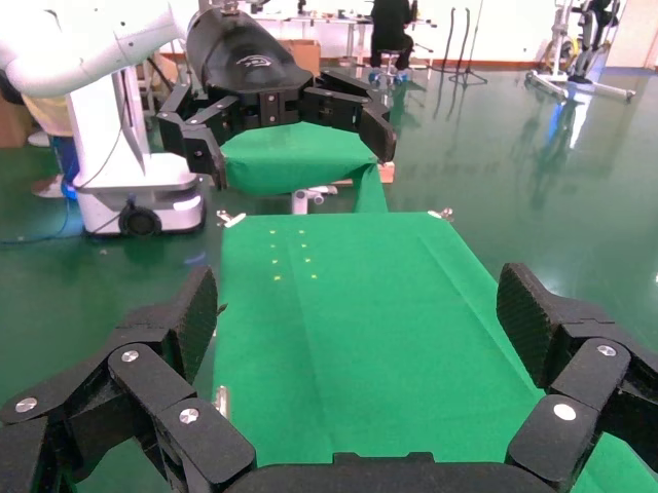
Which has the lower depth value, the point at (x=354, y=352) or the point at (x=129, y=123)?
The point at (x=354, y=352)
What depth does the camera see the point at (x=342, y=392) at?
0.67 m
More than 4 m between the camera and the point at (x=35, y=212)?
No
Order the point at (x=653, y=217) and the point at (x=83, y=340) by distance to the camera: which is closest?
The point at (x=83, y=340)
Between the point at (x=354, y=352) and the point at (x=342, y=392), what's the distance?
0.08 m
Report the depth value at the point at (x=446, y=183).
2.58 m
